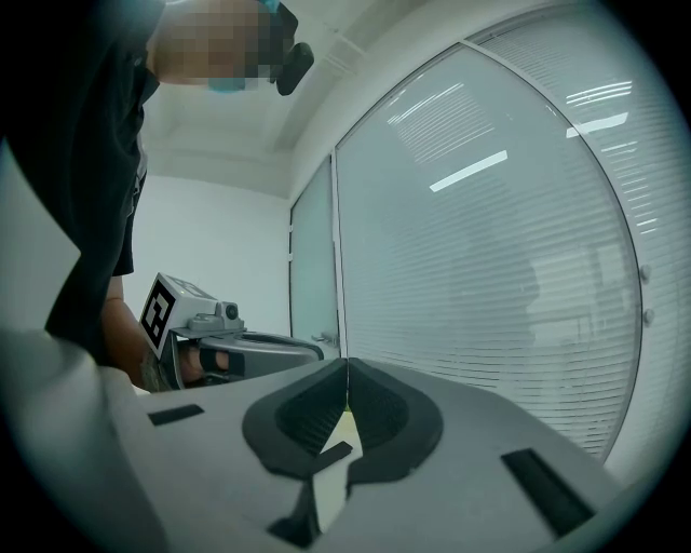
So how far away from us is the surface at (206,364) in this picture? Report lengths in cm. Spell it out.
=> Eleven centimetres.
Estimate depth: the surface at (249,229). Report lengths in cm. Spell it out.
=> One hundred fifty-four centimetres.
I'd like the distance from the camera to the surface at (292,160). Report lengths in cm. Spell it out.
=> Two hundred one centimetres.
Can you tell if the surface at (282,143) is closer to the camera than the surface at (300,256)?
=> No.
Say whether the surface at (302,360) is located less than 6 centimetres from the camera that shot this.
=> No.
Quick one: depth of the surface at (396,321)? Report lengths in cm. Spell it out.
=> Sixty centimetres.
